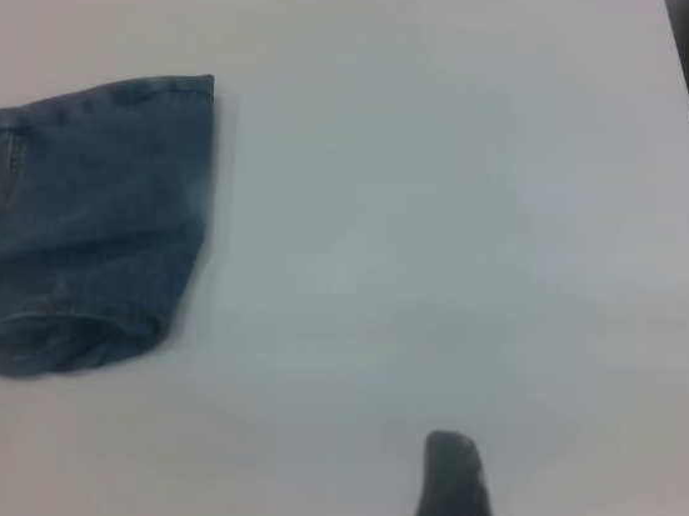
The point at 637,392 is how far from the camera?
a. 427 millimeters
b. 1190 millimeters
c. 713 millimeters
a
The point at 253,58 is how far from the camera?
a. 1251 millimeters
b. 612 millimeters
b
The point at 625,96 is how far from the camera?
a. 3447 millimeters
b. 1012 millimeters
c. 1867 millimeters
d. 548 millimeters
d
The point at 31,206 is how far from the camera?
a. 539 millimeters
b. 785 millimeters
a
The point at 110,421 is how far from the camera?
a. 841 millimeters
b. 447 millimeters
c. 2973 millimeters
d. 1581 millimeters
b
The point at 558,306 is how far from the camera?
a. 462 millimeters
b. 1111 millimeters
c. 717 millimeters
a
